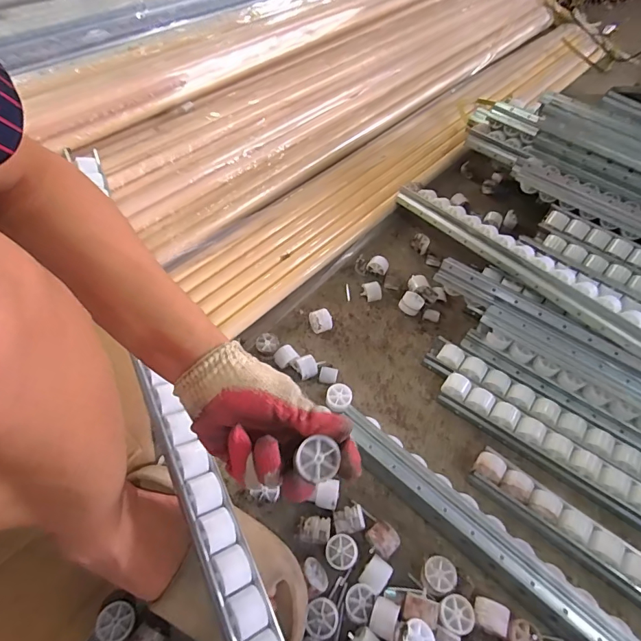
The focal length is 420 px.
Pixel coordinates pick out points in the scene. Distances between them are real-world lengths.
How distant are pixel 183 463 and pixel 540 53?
1548 millimetres

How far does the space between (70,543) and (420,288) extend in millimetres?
583

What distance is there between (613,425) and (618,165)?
44.6 centimetres

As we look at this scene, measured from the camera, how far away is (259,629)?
14.07 inches

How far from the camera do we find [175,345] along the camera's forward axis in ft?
1.136

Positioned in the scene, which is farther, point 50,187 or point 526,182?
point 526,182

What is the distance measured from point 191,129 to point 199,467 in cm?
62.7

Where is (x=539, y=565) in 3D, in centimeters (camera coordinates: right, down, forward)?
(23.9, 26.7, 45.8)

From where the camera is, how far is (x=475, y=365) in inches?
23.96

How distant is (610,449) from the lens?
21.47 inches

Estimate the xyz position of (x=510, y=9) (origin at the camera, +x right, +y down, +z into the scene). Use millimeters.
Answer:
(616, -1004, 1360)

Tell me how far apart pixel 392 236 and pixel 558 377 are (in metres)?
0.390

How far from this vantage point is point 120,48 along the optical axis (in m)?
1.192

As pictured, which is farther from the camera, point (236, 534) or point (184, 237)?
point (184, 237)

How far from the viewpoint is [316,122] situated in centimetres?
91.3

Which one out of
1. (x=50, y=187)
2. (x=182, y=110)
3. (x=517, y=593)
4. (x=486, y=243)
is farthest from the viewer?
(x=182, y=110)

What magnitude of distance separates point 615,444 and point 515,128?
60.2 centimetres

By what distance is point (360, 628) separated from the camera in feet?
1.418

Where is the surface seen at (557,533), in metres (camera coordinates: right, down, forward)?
(0.277, 0.249, 0.492)

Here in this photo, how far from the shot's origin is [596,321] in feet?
1.975

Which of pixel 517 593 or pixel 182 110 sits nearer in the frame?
pixel 517 593

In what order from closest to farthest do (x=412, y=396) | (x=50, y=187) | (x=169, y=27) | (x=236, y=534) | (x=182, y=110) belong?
(x=50, y=187)
(x=236, y=534)
(x=412, y=396)
(x=182, y=110)
(x=169, y=27)

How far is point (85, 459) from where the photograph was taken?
236mm
